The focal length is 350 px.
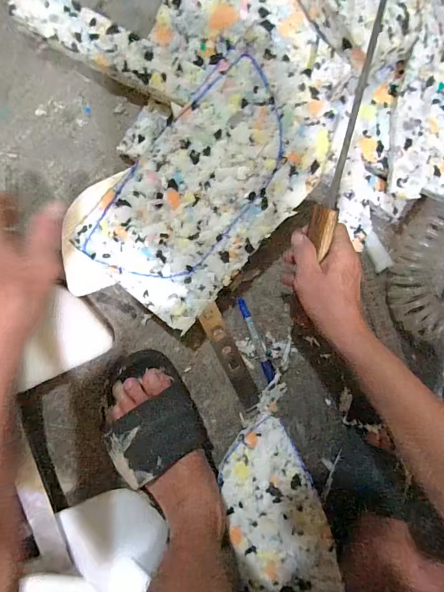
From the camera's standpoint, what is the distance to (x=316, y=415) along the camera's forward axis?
52.0cm

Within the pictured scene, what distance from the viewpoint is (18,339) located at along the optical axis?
265 millimetres

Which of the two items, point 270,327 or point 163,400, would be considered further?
point 270,327

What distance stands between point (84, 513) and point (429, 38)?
691mm

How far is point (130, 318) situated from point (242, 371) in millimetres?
167

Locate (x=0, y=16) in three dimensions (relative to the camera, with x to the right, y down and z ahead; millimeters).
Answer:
(-255, -322, 402)

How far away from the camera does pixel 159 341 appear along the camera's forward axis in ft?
1.521

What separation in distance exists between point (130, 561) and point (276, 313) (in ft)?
1.154

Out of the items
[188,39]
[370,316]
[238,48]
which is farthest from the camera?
[370,316]

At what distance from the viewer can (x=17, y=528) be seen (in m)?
0.254

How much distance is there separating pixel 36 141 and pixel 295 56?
1.091ft

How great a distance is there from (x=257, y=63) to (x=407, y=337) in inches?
16.60

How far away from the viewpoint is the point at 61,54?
0.412 meters

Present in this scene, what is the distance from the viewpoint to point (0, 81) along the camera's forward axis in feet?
1.342

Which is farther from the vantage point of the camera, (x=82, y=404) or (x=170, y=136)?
(x=82, y=404)

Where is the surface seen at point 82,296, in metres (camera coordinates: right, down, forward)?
(-0.170, 0.000, 0.424)

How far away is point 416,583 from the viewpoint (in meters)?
0.421

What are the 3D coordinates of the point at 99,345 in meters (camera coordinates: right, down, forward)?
(-0.152, 0.062, 0.432)

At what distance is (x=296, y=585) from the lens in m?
0.429

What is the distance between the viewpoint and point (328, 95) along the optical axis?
1.318ft

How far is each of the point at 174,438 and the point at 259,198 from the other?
303 millimetres

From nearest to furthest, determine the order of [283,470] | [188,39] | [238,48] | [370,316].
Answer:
[238,48] < [188,39] < [283,470] < [370,316]

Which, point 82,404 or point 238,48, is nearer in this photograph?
point 238,48
